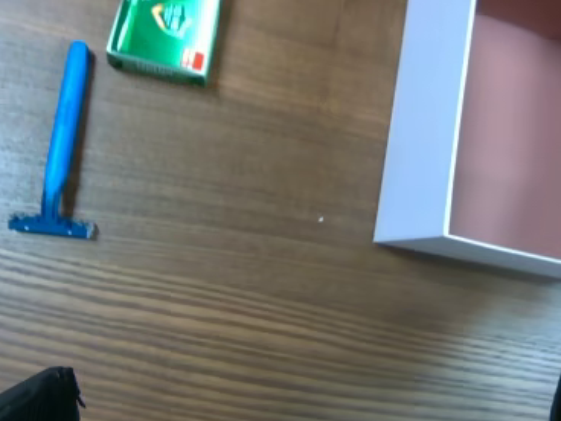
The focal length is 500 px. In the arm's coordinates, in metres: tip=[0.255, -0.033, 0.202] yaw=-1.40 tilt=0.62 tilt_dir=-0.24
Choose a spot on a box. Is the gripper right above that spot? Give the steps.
Box: at (552, 179)
Spot straight below the gripper: (219, 306)
Offset right in the picture ≈ 0.251 m
Offset up in the picture ≈ 0.094 m
Picture right, in the arm's axes = (cos(yaw), sin(yaw)) = (cos(-1.40), sin(-1.40)) = (0.170, -0.985)
Picture up, in the arm's axes = (-sin(yaw), cos(yaw)) = (0.985, 0.170)
Move = offset right × picture right + offset up × picture up = 0.251 × (0.170, -0.985) + 0.094 × (0.985, 0.170) = (0.135, -0.231) m
Goal = tip + move = (0.255, -0.033) + (0.135, -0.231) = (0.390, -0.264) m
Distance to move = √(0.135² + (-0.231)²) = 0.268 m
Lined up (within 0.02 m)? 0.268 ≥ 0.02, so no
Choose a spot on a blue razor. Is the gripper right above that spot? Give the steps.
Blue razor: at (44, 223)
Spot straight below the gripper: (219, 306)
Offset right in the picture ≈ -0.097 m
Offset up in the picture ≈ 0.048 m
Picture right, in the arm's axes = (cos(yaw), sin(yaw)) = (cos(-1.40), sin(-1.40)) = (0.170, -0.985)
Picture up, in the arm's axes = (-sin(yaw), cos(yaw)) = (0.985, 0.170)
Move = offset right × picture right + offset up × picture up = -0.097 × (0.170, -0.985) + 0.048 × (0.985, 0.170) = (0.031, 0.104) m
Goal = tip + move = (0.255, -0.033) + (0.031, 0.104) = (0.286, 0.071) m
Distance to move = √(0.031² + 0.104²) = 0.109 m
Lined up (within 0.02 m)? 0.109 ≥ 0.02, so no
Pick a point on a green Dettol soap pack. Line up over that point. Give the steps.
Green Dettol soap pack: at (162, 34)
Spot straight below the gripper: (219, 306)
Offset right in the picture ≈ -0.039 m
Offset up in the picture ≈ 0.157 m
Picture right, in the arm's axes = (cos(yaw), sin(yaw)) = (cos(-1.40), sin(-1.40)) = (0.170, -0.985)
Picture up, in the arm's axes = (-sin(yaw), cos(yaw)) = (0.985, 0.170)
Move = offset right × picture right + offset up × picture up = -0.039 × (0.170, -0.985) + 0.157 × (0.985, 0.170) = (0.148, 0.065) m
Goal = tip + move = (0.255, -0.033) + (0.148, 0.065) = (0.403, 0.032) m
Distance to move = √(0.148² + 0.065²) = 0.162 m
Lined up before moving (within 0.02 m)? 0.162 ≥ 0.02, so no
